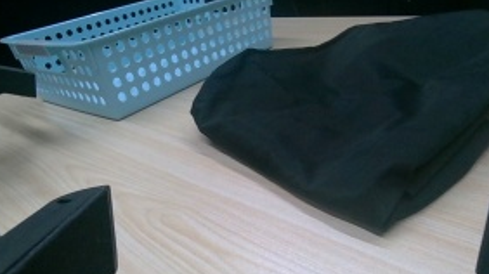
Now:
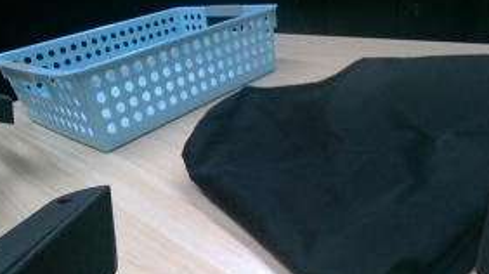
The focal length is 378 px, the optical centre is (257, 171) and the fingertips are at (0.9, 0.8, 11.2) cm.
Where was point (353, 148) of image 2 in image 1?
[347, 97]
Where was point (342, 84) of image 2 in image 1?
[336, 48]
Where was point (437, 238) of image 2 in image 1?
[422, 151]
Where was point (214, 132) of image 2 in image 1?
[219, 89]
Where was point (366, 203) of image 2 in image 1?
[360, 136]
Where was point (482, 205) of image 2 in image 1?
[462, 124]
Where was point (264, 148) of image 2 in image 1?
[266, 101]
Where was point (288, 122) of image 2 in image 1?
[287, 79]
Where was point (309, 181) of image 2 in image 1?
[308, 123]
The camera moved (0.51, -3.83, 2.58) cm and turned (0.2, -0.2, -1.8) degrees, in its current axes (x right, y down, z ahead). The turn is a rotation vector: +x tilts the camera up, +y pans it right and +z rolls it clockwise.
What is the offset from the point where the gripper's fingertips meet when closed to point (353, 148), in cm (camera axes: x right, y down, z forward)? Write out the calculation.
Same point in image 1: (347, 97)
Lens distortion: small
Without the rotation = (347, 97) rotated by (-0.2, 0.2, 1.8) degrees = (351, 101)
Disparity in y = 101 − 148 = -47 px
Pixels from centre = 101 − 171 = -70 px
Depth = (focal length × move down − pixels from centre × move ahead) / disparity = (378 × (-3.83) − (-70) × 2.58) / (-47) = (-1447.74 − (-180.6)) / (-47) = -1267.14 / (-47) = 27.0 cm
Right of the camera = (x − centre x) × depth / focal length = (353 − 257) × 27.0 / 378 = 6.9 cm
Down from the camera = (y − centre y) × depth / focal length = (148 − 171) × 27.0 / 378 = -1.6 cm
Offset = (right, down, depth) − fingertips = (6.9, -1.6, 27.0) − (0.9, 0.8, 11.2) = (6.0, -2.4, 15.8) cm
If I closed now, would that point be between the fingertips? no
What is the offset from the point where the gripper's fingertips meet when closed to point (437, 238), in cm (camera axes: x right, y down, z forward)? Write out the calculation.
Same point in image 1: (422, 151)
Lens distortion: small
Without the rotation = (422, 151) rotated by (-0.2, 0.2, 1.8) degrees = (424, 158)
Disparity in y = 158 − 238 = -80 px
Pixels from centre = 158 − 171 = -13 px
Depth = (focal length × move down − pixels from centre × move ahead) / disparity = (378 × (-3.83) − (-13) × 2.58) / (-80) = (-1447.74 − (-33.54)) / (-80) = -1414.2 / (-80) = 17.7 cm
Right of the camera = (x − centre x) × depth / focal length = (437 − 257) × 17.7 / 378 = 8.4 cm
Down from the camera = (y − centre y) × depth / focal length = (238 − 171) × 17.7 / 378 = 3.1 cm
Offset = (right, down, depth) − fingertips = (8.4, 3.1, 17.7) − (0.9, 0.8, 11.2) = (7.5, 2.3, 6.5) cm
If I closed now, would that point be between the fingertips? no
